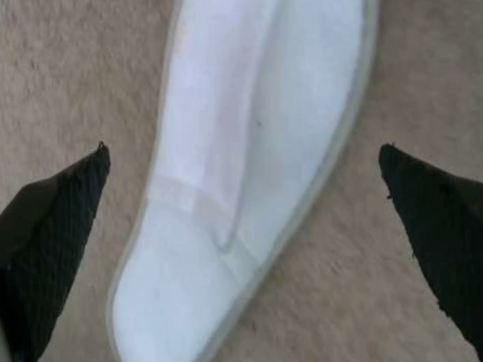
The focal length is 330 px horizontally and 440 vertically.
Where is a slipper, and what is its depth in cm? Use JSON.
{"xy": [274, 30], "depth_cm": 16.5}
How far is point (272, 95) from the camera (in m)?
0.171
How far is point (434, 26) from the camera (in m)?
0.140
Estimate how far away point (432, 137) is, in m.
0.149
